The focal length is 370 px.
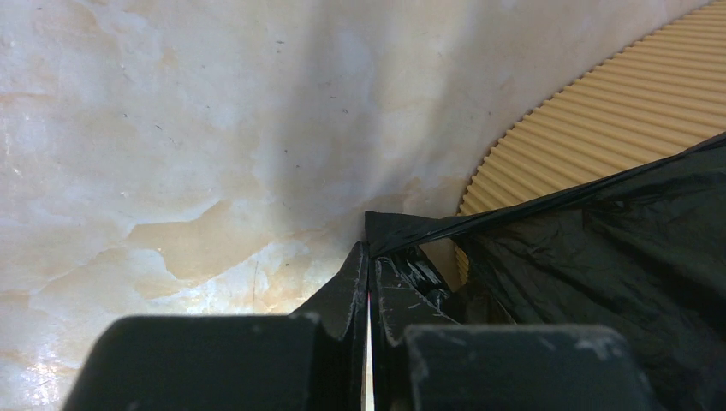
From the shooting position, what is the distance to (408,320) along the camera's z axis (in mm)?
77

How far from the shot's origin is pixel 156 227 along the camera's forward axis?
116mm

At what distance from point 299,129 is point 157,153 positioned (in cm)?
4.2

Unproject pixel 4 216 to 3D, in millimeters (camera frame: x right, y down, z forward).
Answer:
(-98, 3, 99)

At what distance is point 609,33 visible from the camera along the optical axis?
148 mm

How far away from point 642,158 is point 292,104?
112 millimetres

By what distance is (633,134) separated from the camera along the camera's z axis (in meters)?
0.125

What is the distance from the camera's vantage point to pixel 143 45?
0.092 m

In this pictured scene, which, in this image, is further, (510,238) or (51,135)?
(510,238)

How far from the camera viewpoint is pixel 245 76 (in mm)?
105

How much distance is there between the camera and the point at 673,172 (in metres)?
0.115

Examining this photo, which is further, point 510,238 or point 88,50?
point 510,238

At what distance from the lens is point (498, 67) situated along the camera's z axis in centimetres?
13.6

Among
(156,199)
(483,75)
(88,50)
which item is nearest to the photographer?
(88,50)

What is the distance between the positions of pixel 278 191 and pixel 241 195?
1.2 cm

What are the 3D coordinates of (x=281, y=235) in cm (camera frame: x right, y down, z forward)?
(-3.2, 1.1, 13.5)

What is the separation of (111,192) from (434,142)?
0.352ft

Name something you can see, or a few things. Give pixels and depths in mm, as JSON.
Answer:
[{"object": "ribbed bin wall", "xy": [599, 120], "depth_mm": 135}]
